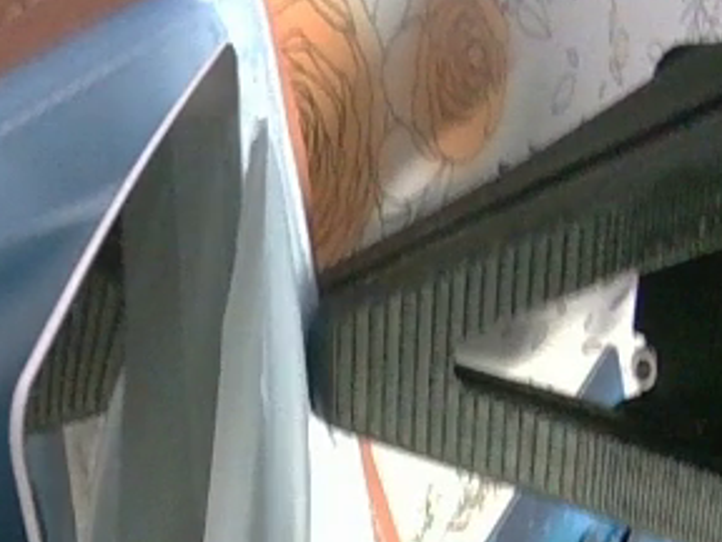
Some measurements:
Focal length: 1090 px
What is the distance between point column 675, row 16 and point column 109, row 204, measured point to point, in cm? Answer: About 16.0 cm, straight-line.
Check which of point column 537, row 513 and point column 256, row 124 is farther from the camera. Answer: I think point column 537, row 513.
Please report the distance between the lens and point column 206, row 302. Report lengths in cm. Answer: That's 11.0 cm.
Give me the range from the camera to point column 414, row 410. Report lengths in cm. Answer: 12.9 cm from the camera.
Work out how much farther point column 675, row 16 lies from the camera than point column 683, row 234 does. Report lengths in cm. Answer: Roughly 10.5 cm farther from the camera.
